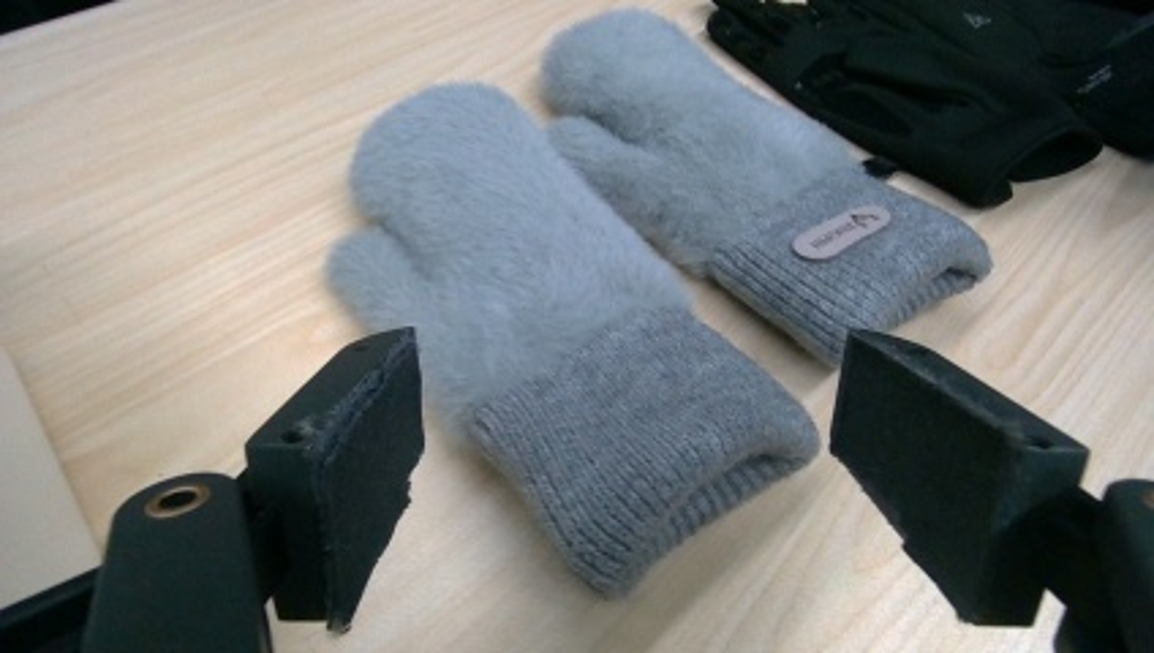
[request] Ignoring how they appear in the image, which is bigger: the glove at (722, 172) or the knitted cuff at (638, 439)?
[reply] the glove
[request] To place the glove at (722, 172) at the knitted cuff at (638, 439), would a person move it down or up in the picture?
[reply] down
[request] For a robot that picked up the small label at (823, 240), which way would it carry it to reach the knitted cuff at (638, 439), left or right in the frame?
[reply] left
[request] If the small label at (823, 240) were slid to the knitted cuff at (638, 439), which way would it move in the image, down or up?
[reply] down
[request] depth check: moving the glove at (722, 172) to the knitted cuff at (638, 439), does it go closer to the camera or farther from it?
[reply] closer
